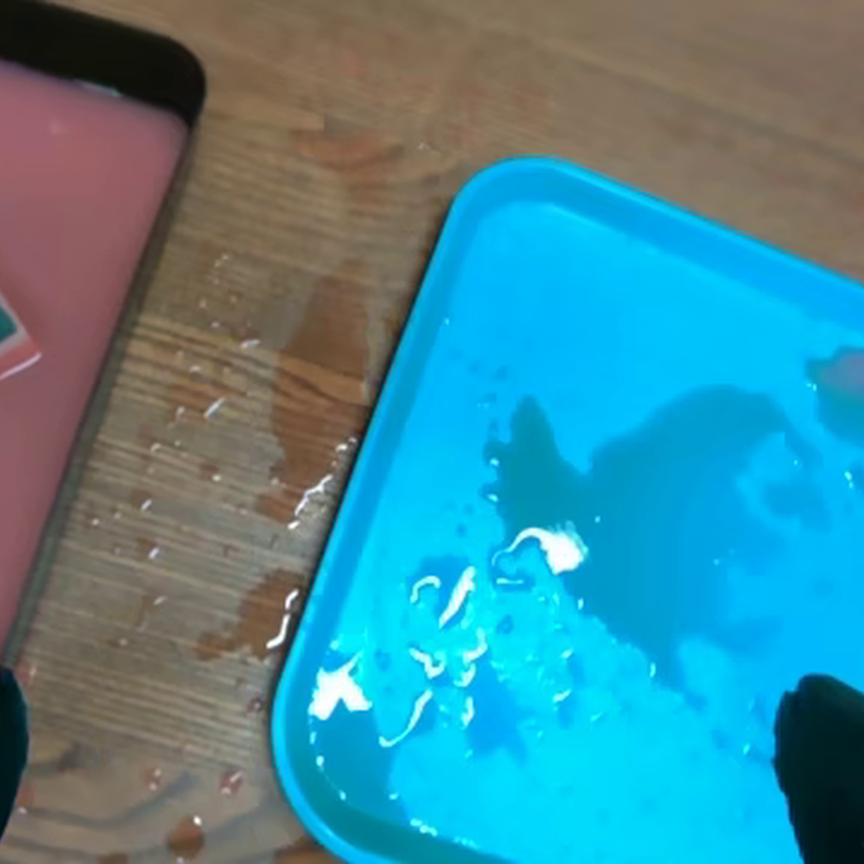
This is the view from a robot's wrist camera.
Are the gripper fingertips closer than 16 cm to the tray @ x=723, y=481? No.
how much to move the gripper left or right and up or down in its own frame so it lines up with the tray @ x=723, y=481 Right: 13.8 cm and down: 9.4 cm.
